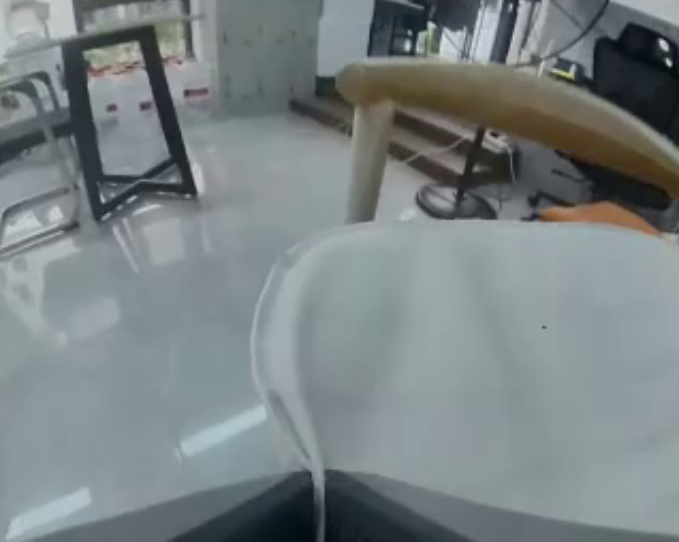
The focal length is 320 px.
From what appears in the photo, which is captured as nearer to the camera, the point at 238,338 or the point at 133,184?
the point at 238,338

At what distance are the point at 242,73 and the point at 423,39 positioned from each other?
2806mm

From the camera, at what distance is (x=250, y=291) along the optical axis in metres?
1.099

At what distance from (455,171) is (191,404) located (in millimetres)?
1852

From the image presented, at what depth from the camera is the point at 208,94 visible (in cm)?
265.7

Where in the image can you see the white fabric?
[530,393]

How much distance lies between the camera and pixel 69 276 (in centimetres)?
106.2

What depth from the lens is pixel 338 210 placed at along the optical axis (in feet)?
5.213

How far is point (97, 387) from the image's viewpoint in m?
0.746

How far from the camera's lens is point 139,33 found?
3.583ft

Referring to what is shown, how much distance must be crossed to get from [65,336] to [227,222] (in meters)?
0.810

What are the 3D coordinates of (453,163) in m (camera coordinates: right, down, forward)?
(0.733, -0.701, 2.020)

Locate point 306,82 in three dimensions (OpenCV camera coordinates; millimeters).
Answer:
(-310, -1900, 3048)

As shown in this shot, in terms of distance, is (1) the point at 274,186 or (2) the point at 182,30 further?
(2) the point at 182,30

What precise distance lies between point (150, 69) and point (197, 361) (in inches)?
52.02

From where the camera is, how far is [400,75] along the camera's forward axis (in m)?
0.214

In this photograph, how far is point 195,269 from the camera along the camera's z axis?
45.64 inches
